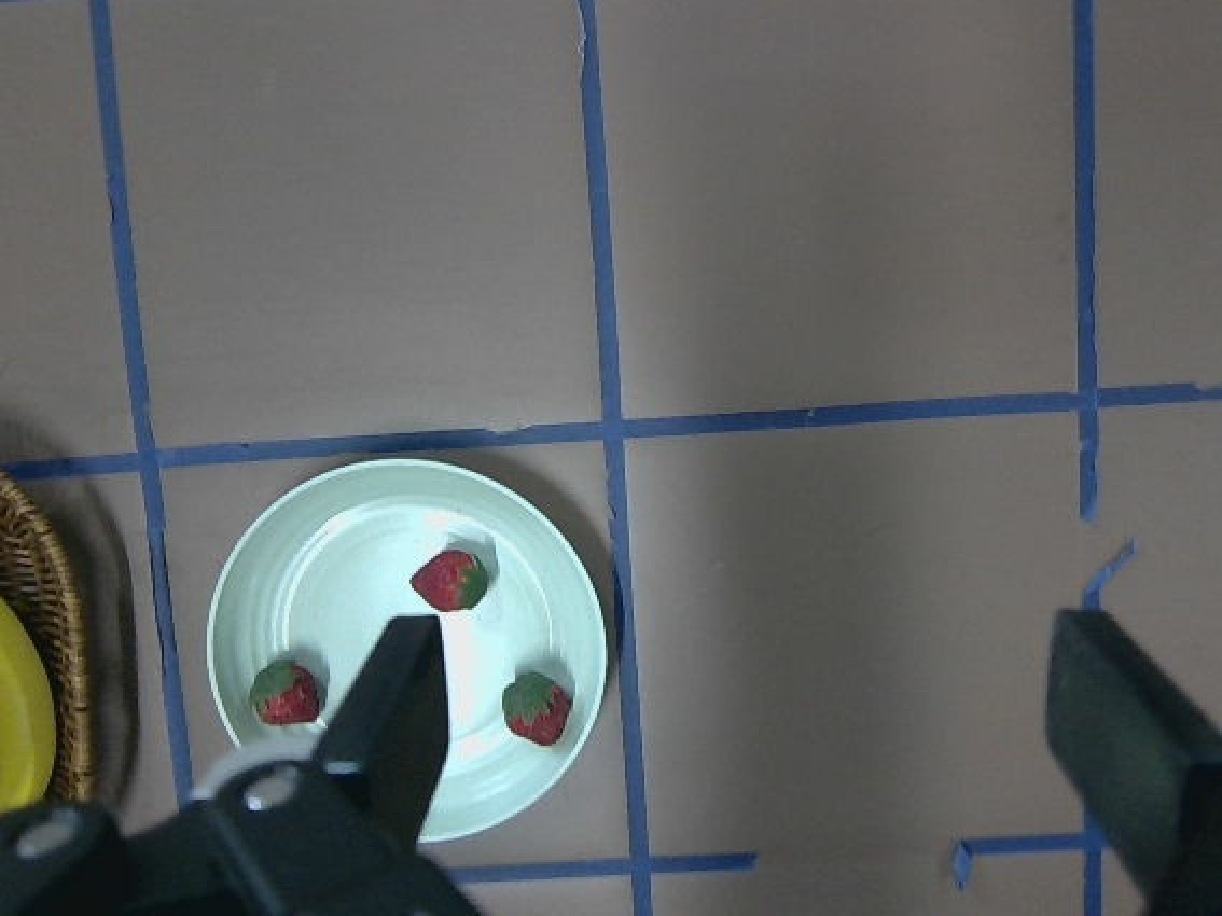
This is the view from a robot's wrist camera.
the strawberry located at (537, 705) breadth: 3.4 centimetres
